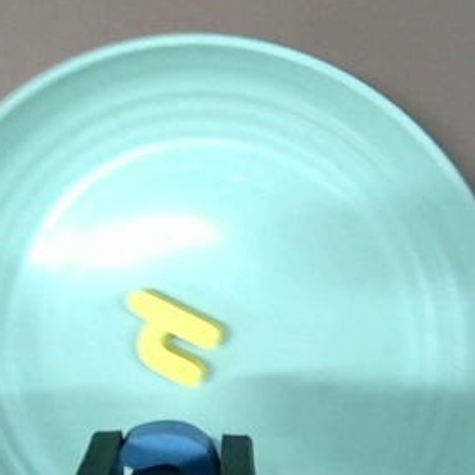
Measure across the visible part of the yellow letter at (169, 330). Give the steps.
True span ≈ 2.5 cm
Edge pixels: (150, 369), (182, 305)
Span in pixels = sqrt((182 - 150)^2 + (369 - 305)^2) = 72 px
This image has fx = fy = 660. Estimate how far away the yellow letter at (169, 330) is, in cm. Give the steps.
Distance = focal length * true span / span in pixels = 660 * 2.5 / 72 = 22.9 cm
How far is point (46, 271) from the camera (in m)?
0.233
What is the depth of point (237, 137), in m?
0.218
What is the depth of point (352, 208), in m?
0.213
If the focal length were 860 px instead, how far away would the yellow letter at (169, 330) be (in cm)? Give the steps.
Distance = focal length * true span / span in pixels = 860 * 2.5 / 72 = 29.9 cm
